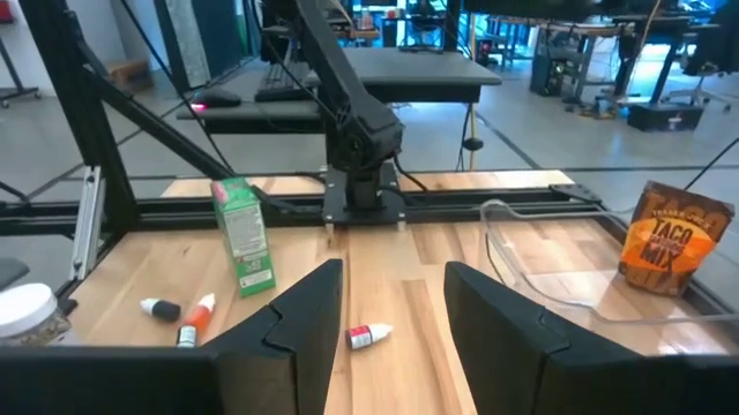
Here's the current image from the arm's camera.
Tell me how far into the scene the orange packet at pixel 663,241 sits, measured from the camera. 414 mm
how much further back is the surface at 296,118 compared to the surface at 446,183 211 mm
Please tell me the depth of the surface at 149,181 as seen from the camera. 2671 mm
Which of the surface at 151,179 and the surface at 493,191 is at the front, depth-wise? The surface at 493,191
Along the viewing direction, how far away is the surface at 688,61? 3732 mm
